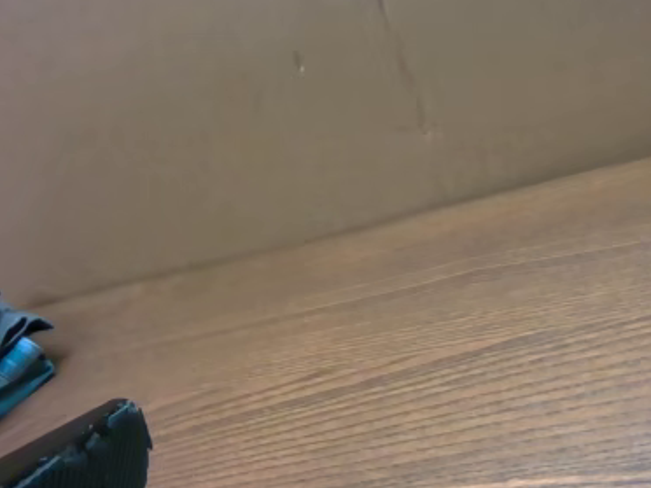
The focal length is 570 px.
Depth-wise, of the surface at (455, 42) and the surface at (72, 259), the nearer is the surface at (455, 42).
The distance from the camera to the surface at (244, 250) comes out to 74.3 cm.
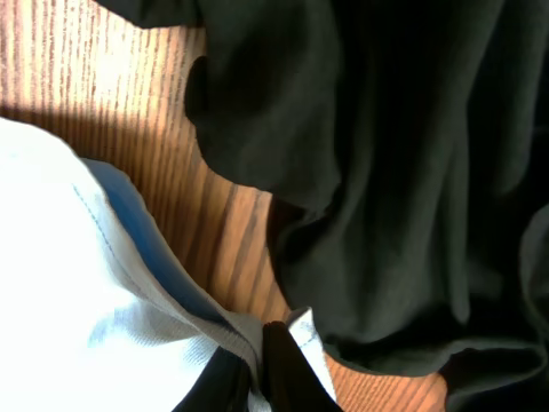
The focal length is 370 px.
Depth-wise, of the surface at (498, 353) and the surface at (236, 165), the nearer is the surface at (236, 165).
The distance from the camera to the surface at (364, 211) comes out to 15.2 cm.
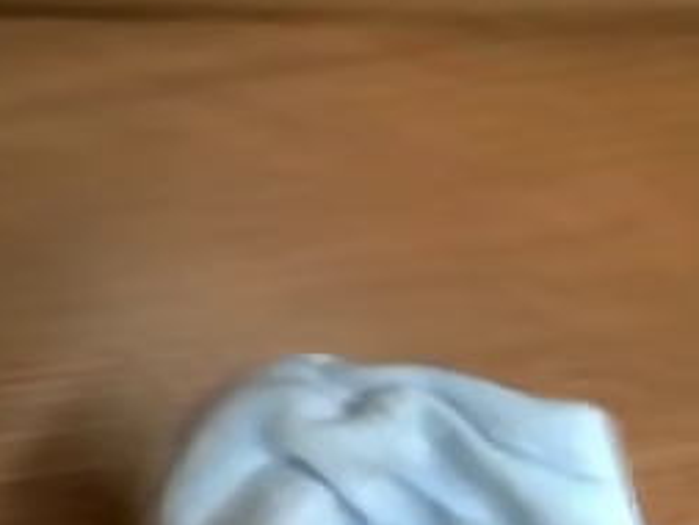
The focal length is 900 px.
Depth-wise, of the surface at (451, 321) and the surface at (683, 15), the nearer is the surface at (451, 321).
The distance from the camera to the surface at (122, 371) comes out to 22.2 cm.
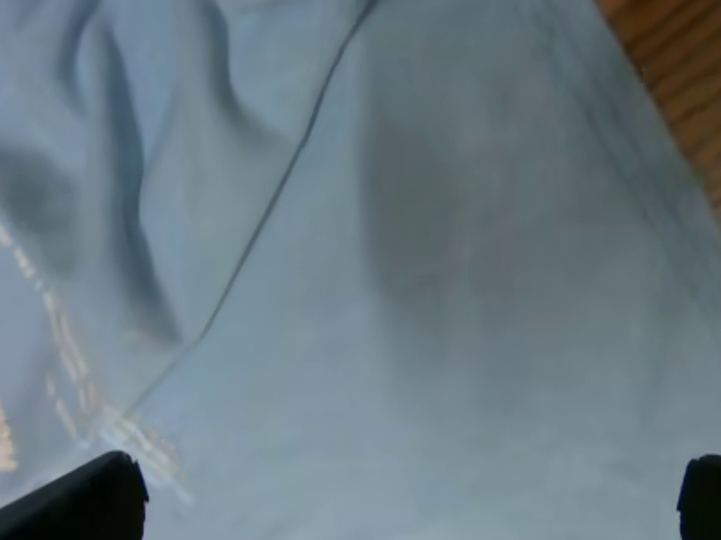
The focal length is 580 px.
Depth-wise, of the surface at (592, 36) and the surface at (185, 16), the nearer is the surface at (592, 36).
The distance from the camera to the surface at (658, 101) comes out to 13.8 cm.
